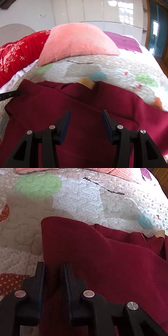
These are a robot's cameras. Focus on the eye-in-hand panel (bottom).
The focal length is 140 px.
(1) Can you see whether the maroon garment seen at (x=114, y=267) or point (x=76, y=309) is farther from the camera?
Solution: maroon garment seen at (x=114, y=267)
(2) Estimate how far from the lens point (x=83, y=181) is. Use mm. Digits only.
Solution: 296
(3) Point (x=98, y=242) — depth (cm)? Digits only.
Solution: 17.3
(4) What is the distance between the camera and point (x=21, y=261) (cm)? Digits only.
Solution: 14.8
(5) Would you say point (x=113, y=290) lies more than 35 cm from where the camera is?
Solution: No.
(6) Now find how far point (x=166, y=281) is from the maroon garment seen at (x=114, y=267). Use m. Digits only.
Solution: 0.121
